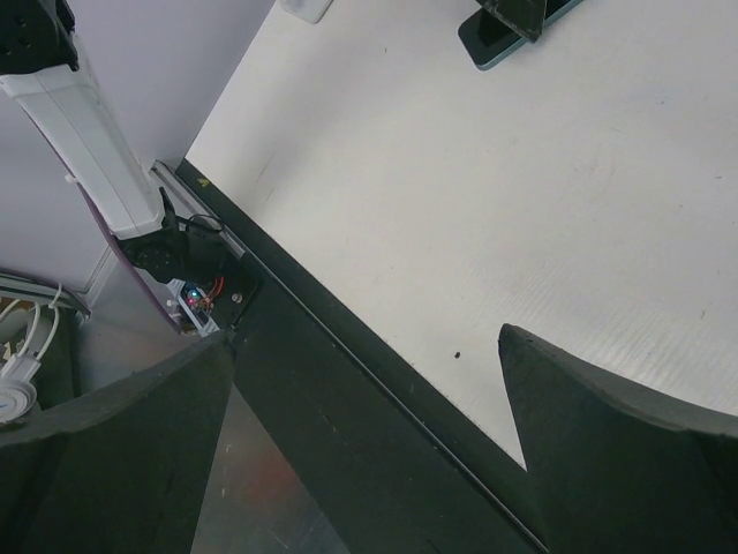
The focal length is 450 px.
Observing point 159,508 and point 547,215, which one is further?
point 547,215

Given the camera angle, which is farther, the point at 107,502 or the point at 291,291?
the point at 291,291

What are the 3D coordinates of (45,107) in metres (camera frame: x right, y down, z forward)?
(-0.259, -0.140, 0.355)

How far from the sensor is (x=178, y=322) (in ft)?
2.112

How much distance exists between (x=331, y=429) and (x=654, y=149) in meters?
0.378

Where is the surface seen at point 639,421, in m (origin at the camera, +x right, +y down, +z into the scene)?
(0.043, 0.022, 0.072)

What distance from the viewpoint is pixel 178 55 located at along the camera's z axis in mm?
742

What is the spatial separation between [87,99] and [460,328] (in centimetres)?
36.9

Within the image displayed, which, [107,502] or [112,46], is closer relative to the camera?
[107,502]

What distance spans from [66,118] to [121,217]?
0.118 metres

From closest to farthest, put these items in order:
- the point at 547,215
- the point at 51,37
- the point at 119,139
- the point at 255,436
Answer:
1. the point at 51,37
2. the point at 547,215
3. the point at 119,139
4. the point at 255,436

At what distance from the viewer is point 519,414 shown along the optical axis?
0.425 feet

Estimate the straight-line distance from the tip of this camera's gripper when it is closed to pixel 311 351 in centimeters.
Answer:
35.4

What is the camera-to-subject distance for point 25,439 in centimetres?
6.5

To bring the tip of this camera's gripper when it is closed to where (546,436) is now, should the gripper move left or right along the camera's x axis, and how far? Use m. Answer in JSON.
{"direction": "right", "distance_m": 0.045}

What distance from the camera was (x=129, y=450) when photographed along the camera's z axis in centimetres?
8.5

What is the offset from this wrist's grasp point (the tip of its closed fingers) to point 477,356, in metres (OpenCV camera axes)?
(0.095, 0.046, 0.241)

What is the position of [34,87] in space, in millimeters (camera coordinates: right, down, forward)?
(-256, -149, 339)

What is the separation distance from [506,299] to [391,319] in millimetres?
117

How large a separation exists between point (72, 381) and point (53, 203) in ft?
0.979

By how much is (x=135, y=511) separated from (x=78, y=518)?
0.059ft

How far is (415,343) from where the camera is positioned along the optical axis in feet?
1.402

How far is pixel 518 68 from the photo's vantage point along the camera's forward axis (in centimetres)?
43.7

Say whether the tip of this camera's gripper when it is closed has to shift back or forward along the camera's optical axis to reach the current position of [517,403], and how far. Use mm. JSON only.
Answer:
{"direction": "back", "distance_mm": 18}

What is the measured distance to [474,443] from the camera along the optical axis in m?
0.377

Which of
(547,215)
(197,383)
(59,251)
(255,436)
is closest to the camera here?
(197,383)

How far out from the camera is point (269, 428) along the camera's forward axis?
19.65 inches
